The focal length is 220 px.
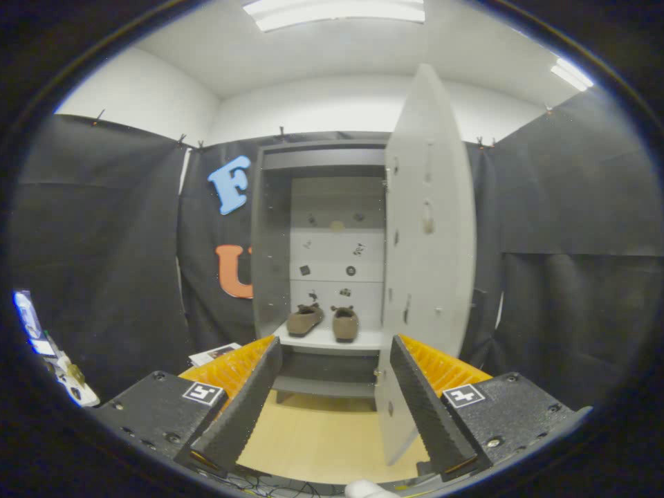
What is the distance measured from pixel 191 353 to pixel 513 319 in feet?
5.91

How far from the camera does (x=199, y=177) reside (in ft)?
3.54

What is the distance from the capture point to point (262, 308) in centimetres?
60.6

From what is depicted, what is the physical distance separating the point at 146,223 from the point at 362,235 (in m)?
1.07

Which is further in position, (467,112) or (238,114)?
(238,114)

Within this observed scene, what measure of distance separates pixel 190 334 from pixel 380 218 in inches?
50.46

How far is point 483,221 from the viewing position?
0.95 m

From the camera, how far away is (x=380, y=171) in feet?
2.16

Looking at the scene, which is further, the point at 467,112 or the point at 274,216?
the point at 467,112

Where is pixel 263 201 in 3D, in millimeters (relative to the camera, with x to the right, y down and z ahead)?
(-198, -158, 615)

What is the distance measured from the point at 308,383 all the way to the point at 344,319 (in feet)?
1.03

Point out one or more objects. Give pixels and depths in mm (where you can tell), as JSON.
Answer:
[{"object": "shoe cabinet", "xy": [273, 235], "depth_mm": 695}, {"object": "cabinet door", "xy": [429, 228]}, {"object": "shelf", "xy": [328, 340], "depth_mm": 602}]

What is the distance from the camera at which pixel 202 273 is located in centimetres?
104.5

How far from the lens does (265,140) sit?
1082 mm

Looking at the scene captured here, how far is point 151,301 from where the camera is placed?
33.02 inches

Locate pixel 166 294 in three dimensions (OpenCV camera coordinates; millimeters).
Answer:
(-902, 279, 935)

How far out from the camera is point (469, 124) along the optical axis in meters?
1.02

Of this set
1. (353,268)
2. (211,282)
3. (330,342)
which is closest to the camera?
(330,342)
